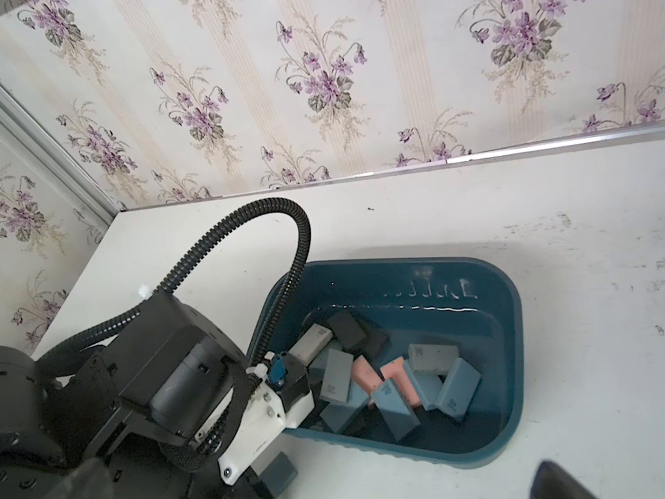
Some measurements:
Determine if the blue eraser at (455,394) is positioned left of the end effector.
No

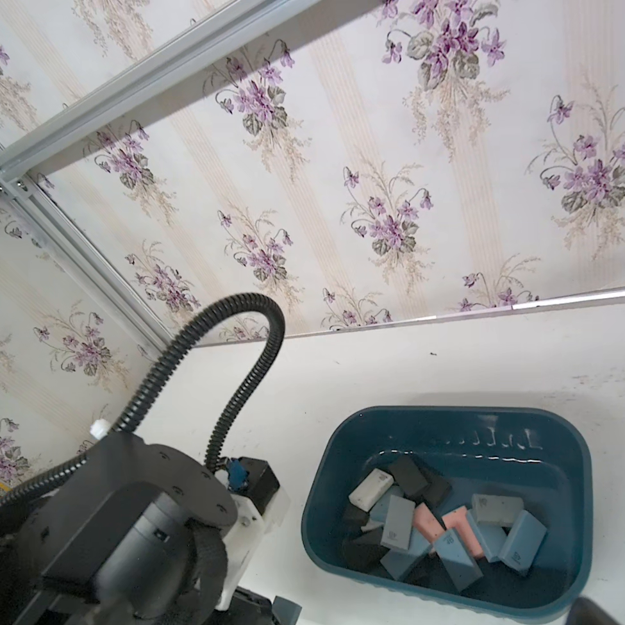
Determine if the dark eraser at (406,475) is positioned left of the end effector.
No

